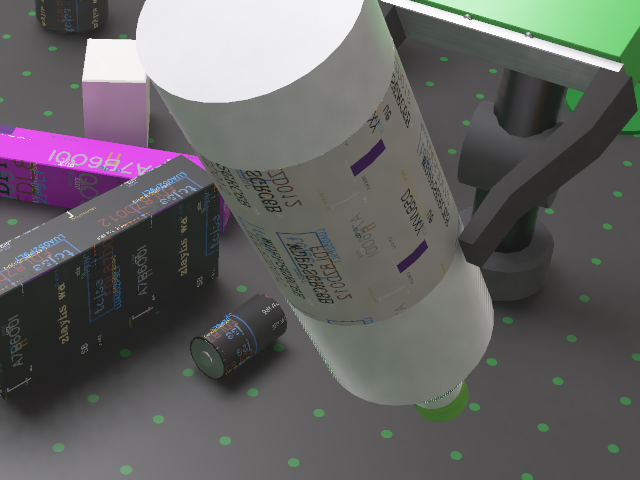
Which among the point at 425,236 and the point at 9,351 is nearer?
the point at 425,236

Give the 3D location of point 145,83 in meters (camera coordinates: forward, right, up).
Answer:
(1.043, -0.135, 0.121)

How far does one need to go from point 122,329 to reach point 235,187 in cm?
43.0

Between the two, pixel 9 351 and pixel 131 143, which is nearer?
pixel 9 351

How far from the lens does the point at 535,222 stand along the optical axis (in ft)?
3.176

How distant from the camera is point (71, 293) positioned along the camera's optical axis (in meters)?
0.863

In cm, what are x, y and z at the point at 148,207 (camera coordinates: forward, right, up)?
(89.2, -11.3, 2.2)

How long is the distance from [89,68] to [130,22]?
0.685 ft

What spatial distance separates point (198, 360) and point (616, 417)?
0.280 metres

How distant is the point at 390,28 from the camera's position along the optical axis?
2.203 ft

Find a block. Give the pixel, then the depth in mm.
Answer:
(115, 93), 1047 mm

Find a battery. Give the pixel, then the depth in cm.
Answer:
[238,336], 88.6 cm

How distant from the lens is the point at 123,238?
0.875 meters

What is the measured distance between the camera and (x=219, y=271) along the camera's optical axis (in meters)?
0.982

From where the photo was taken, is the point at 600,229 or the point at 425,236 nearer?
the point at 425,236

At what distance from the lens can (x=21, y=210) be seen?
1.021 m

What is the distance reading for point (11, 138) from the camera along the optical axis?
1.027 metres

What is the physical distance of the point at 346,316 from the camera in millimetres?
578

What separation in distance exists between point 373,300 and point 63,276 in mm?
336
